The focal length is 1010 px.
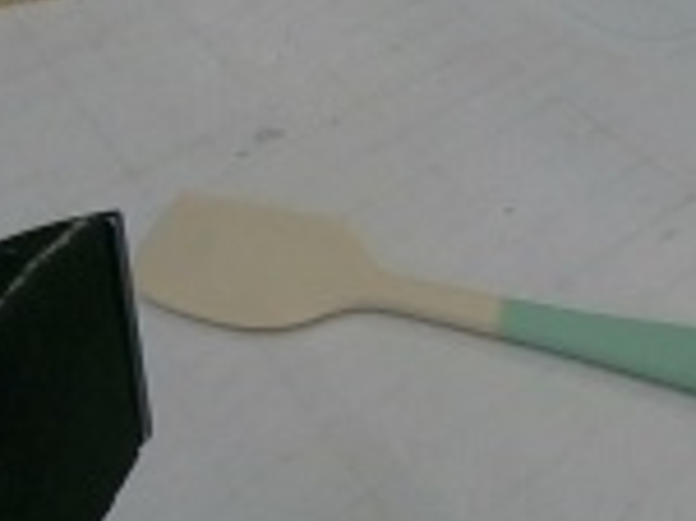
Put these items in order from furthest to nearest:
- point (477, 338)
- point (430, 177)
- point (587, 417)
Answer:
point (430, 177)
point (477, 338)
point (587, 417)

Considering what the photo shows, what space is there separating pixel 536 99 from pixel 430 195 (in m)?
0.052

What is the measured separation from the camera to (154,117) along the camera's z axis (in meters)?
0.335

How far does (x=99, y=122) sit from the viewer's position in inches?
13.28

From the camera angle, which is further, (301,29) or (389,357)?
(301,29)

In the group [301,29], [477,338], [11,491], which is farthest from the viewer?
[301,29]

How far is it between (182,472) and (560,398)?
8.8 centimetres

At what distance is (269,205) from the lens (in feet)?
0.972

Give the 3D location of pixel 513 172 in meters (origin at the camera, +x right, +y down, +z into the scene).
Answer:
(0.048, -0.025, 0.286)

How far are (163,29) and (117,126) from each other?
54mm

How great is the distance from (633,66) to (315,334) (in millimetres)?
137

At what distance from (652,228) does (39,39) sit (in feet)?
0.773

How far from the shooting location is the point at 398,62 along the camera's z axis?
332mm

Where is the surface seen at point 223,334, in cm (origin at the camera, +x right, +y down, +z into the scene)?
(-3.1, 1.9, 26.6)

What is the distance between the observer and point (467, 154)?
295mm

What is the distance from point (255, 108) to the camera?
1.077ft

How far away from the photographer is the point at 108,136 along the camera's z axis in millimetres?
331

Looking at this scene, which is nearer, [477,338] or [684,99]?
[477,338]

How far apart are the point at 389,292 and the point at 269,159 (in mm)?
70

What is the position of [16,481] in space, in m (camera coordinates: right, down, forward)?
(-0.023, 0.015, 0.075)

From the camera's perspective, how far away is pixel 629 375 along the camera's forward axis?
0.759 feet

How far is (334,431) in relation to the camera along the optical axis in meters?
0.238

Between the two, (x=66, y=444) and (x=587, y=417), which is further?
(x=587, y=417)
